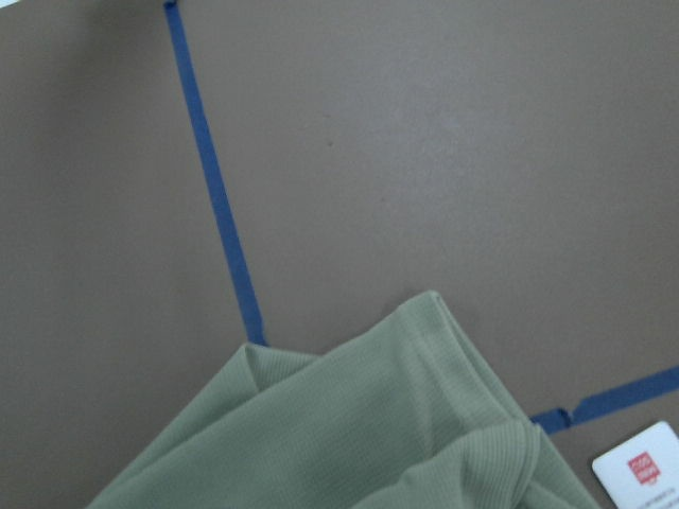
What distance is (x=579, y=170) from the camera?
0.876ft

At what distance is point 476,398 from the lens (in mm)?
223

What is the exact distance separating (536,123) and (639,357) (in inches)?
5.38

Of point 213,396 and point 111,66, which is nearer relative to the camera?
point 213,396

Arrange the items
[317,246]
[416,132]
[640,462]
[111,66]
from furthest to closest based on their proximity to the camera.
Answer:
[111,66] > [416,132] > [317,246] > [640,462]

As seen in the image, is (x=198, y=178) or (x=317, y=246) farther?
(x=198, y=178)

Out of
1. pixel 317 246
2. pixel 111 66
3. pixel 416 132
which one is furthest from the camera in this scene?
pixel 111 66

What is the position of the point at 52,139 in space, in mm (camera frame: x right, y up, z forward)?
(-184, 72, 312)

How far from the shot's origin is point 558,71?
11.51 inches

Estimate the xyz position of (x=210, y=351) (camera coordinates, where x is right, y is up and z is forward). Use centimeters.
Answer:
(-6.6, -5.0, 24.8)

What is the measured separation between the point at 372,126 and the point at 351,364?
140 millimetres

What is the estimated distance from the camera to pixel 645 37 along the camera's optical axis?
0.967ft

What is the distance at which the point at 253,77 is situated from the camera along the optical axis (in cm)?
31.4

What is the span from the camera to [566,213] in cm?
25.9

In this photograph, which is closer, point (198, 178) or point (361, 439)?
point (361, 439)

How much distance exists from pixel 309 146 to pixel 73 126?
0.510 feet

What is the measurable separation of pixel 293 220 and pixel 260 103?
0.279ft

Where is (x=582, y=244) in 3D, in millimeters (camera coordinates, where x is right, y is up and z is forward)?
(124, 4, 252)

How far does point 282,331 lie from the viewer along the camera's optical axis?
248mm

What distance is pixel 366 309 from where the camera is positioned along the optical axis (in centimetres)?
24.9

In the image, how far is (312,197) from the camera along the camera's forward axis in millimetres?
278

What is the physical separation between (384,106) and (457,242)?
0.10 m

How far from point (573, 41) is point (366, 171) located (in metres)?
0.15
